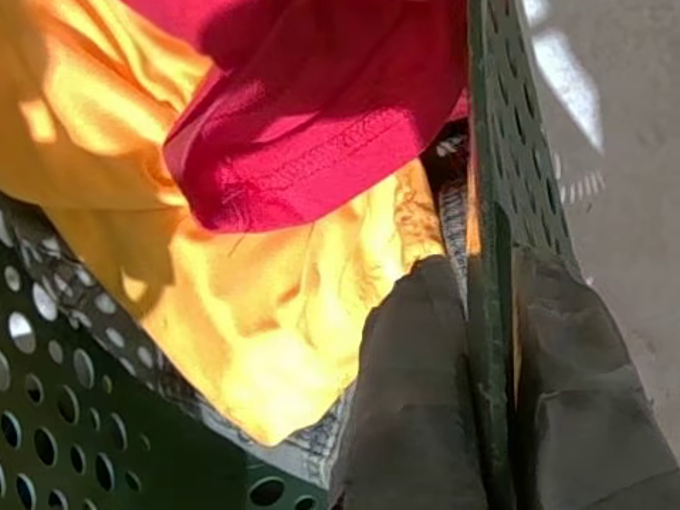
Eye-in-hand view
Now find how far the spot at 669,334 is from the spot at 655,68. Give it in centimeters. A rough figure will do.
18 centimetres or so.
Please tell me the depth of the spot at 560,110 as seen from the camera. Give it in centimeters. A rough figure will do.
It's 55 centimetres away.
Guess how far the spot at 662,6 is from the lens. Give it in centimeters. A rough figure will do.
It's about 53 centimetres away.
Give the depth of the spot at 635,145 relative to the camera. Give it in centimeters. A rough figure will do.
Maybe 56 centimetres.
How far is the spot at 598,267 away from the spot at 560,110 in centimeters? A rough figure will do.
The distance is about 11 centimetres.
